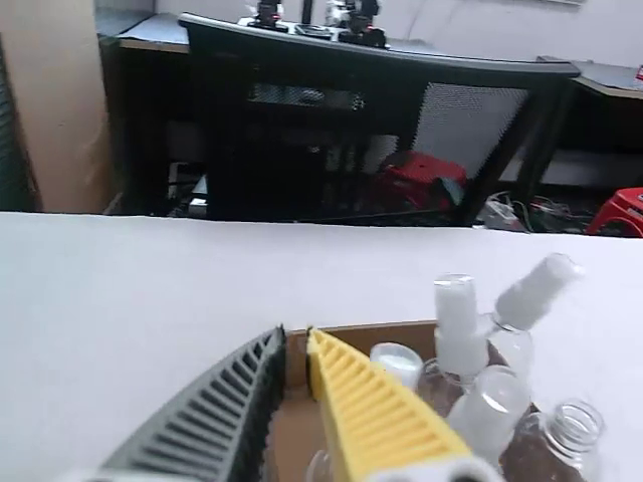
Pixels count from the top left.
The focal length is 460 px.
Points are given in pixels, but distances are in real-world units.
Q: What's the straight distance from the spot at pixel (395, 59) over to the spot at pixel (605, 59)?
A: They're about 6.2 feet apart.
Q: Kindly provide the distance between the spot at pixel (596, 49) and the spot at pixel (563, 46).
A: Somewhere around 0.5 feet.
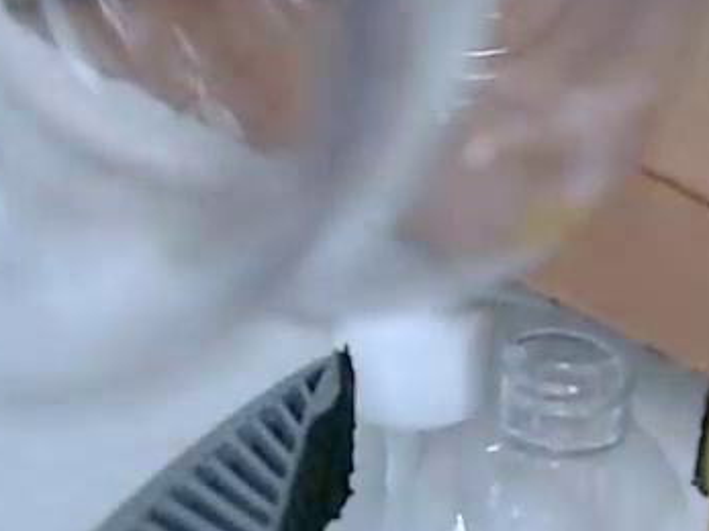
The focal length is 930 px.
Q: What's the straight distance from the spot at pixel (113, 442) over to the spot at pixel (272, 440)?
A: They're about 0.2 feet apart.
Q: Kindly provide the distance between the spot at pixel (78, 360) and the spot at pixel (166, 515).
A: Somewhere around 0.3 feet.
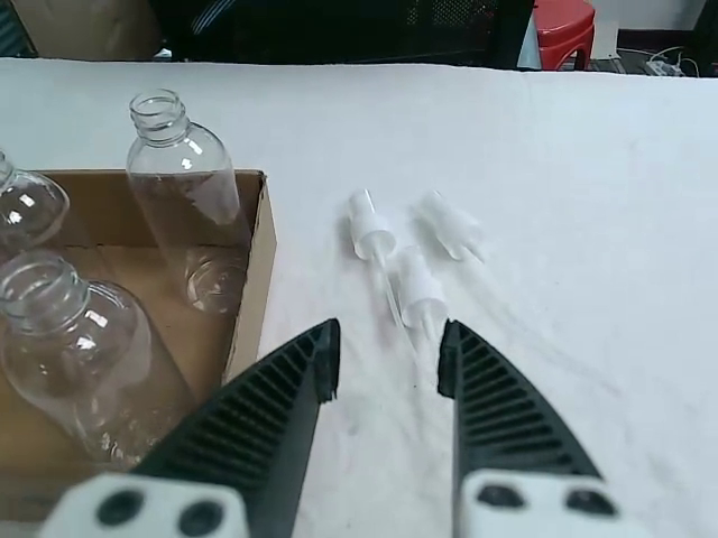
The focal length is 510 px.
Q: What's the straight distance from the bottle @ (184, 184) over to the spot at pixel (553, 359)?
A: They're about 0.6 feet apart.
Q: Kindly provide the distance between the box wall @ (260, 258) and the spot at pixel (608, 371).
A: Somewhere around 0.6 feet.
